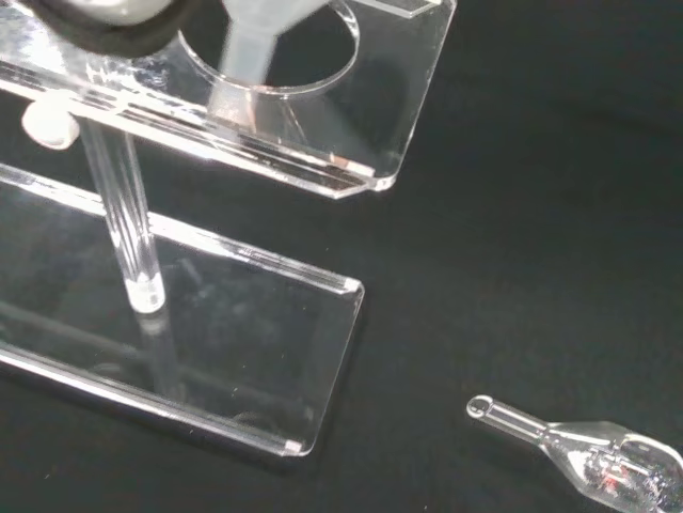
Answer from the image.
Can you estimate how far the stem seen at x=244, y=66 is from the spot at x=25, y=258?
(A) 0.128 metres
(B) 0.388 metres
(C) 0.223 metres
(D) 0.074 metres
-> C
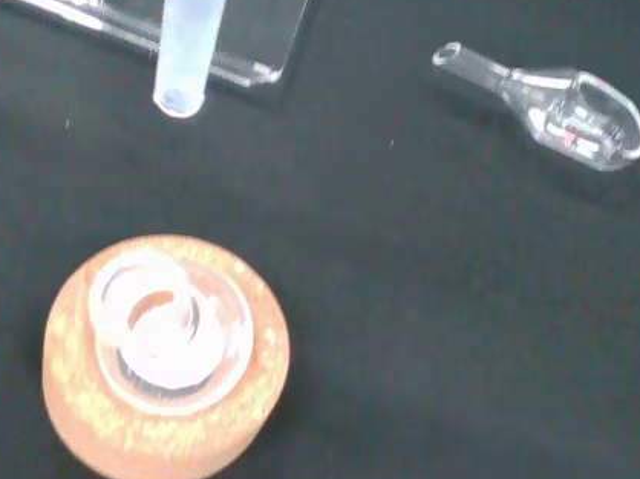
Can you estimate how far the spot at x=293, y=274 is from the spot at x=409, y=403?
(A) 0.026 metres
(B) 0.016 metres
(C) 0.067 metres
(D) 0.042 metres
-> C
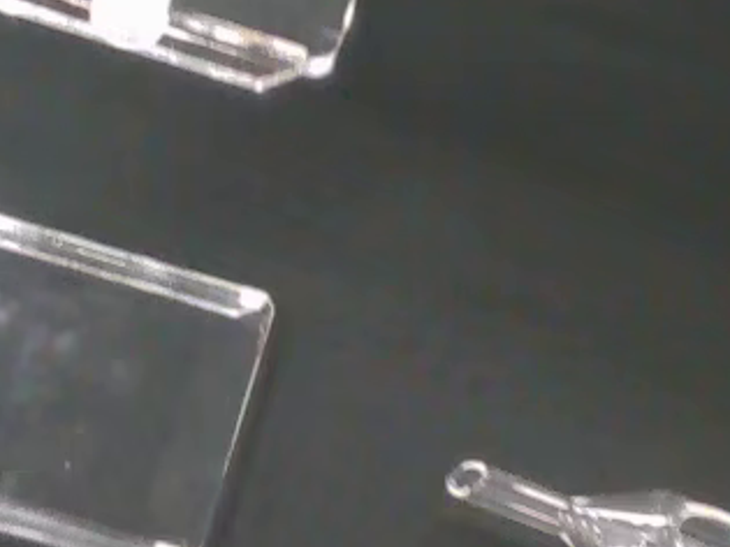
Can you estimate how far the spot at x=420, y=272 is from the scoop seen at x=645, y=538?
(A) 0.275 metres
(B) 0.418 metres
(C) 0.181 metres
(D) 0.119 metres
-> D
